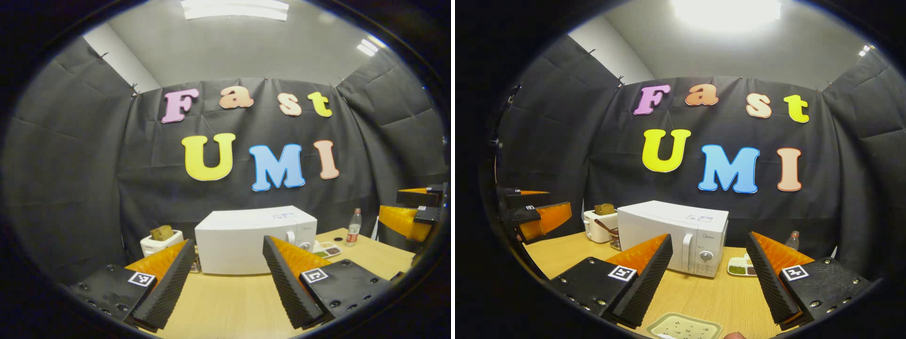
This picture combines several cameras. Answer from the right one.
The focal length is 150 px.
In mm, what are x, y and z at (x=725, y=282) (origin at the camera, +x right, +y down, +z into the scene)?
(130, 456, 369)

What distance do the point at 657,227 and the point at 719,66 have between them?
8.987 feet

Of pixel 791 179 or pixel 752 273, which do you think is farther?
pixel 791 179

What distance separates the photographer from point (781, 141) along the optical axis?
747mm

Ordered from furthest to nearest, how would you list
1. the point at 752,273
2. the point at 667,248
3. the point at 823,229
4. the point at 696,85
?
the point at 696,85
the point at 823,229
the point at 752,273
the point at 667,248

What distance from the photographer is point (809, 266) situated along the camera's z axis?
0.151ft

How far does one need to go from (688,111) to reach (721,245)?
3.128 ft

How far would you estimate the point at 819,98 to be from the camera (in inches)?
26.57

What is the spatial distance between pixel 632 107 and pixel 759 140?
41.55 inches

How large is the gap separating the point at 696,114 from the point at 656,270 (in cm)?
102.9

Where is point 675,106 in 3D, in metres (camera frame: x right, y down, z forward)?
(-0.052, -0.534, 1.043)

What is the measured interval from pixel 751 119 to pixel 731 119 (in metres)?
0.13

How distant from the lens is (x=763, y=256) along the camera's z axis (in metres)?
0.08

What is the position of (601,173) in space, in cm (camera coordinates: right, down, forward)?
(-62.3, 3.5, 105.4)

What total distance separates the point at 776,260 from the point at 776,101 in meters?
1.17

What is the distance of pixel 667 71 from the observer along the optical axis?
2.33 metres

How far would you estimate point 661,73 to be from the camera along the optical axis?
2412mm

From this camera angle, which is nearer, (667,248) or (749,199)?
(667,248)

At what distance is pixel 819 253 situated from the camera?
49.2cm

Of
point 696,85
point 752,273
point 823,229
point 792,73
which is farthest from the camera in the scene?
point 792,73

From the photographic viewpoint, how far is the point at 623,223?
533mm

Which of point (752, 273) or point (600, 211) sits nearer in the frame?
point (752, 273)

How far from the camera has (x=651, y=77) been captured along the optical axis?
243.0 cm
